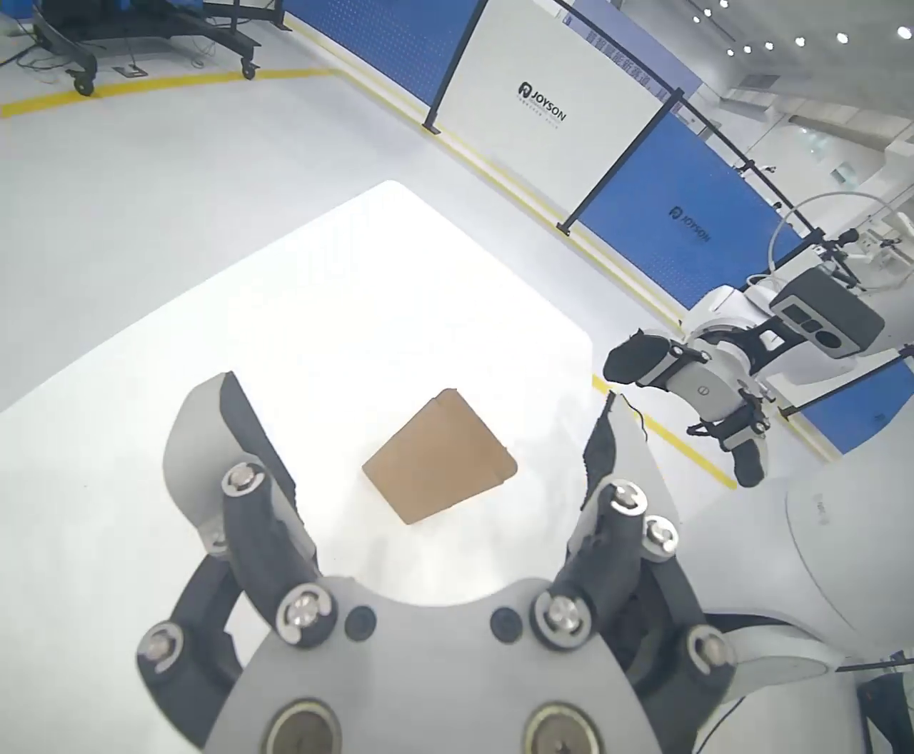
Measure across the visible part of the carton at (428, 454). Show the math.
Real size ≈ 7.9 cm
Edge pixels: (404, 425), (466, 499)
Size in the image = √((466 - 404)² + (499 - 425)²) = 97 px
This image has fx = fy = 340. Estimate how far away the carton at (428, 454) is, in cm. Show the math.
Depth = focal length × real size / size in the image = 340 × 7.9 / 97 = 27.7 cm
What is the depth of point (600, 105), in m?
2.276
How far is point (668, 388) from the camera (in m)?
0.317
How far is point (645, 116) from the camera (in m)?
2.219
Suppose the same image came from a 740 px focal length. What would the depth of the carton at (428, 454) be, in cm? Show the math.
Depth = focal length × real size / size in the image = 740 × 7.9 / 97 = 60.3 cm
